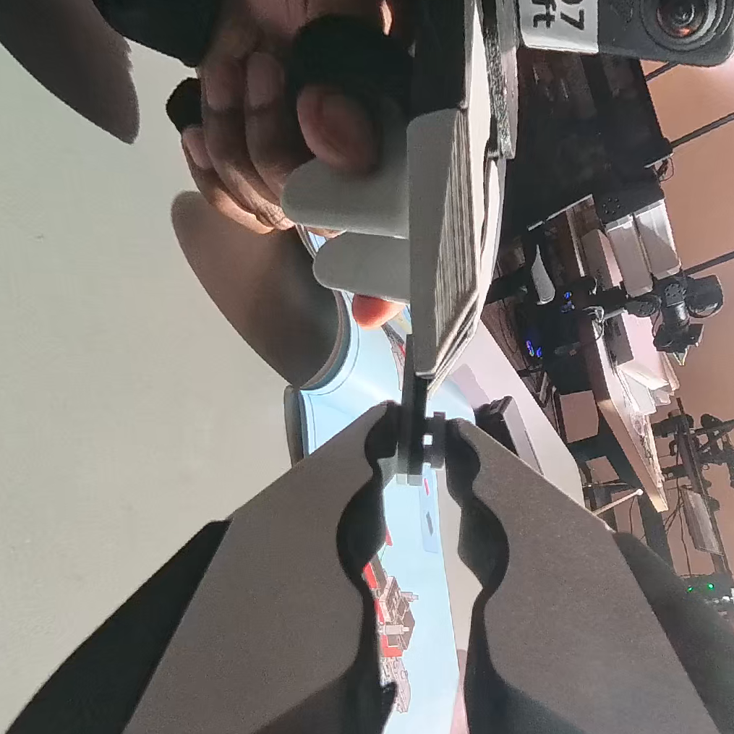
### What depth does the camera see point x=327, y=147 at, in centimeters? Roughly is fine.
17 cm

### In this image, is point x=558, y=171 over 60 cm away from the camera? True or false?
true

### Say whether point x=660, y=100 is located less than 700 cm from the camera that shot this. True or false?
true

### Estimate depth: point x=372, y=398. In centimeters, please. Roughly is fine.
29 cm

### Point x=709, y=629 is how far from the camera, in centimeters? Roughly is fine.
7 cm

